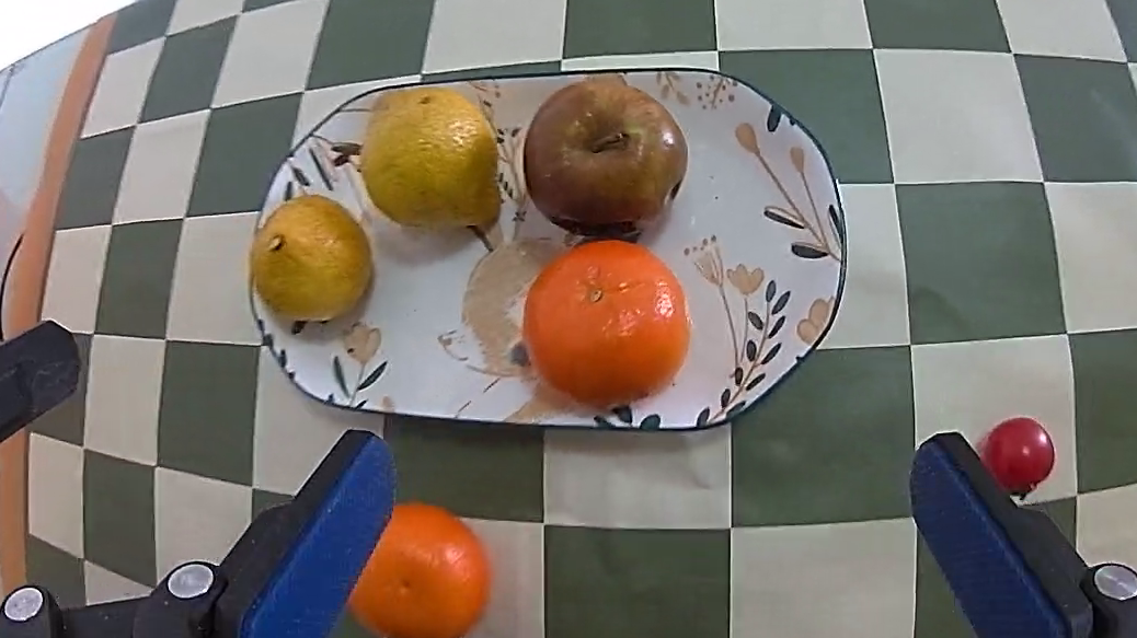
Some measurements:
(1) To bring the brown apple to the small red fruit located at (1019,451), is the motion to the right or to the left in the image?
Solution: Right
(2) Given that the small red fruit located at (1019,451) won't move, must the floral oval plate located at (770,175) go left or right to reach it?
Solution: Right
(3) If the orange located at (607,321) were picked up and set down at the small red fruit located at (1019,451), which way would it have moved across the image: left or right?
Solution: Right
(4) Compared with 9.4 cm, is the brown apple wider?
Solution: No
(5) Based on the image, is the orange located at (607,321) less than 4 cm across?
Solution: No
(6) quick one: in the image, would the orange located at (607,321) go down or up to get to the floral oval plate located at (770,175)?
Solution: Up
